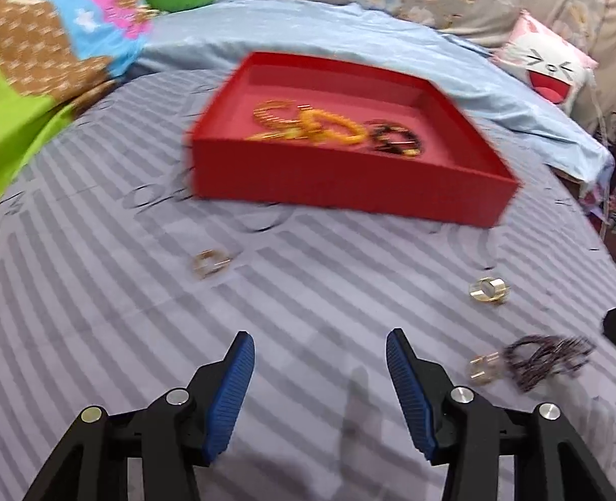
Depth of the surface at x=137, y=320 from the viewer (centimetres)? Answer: Around 14.4 cm
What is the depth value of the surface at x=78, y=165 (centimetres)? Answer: Around 22.1 cm
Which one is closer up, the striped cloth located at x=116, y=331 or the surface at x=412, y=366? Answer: The surface at x=412, y=366
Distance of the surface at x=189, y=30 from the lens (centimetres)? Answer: Around 47.3 cm
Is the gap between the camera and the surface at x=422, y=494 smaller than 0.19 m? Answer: Yes
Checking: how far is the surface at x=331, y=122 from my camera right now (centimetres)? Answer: Around 30.6 cm
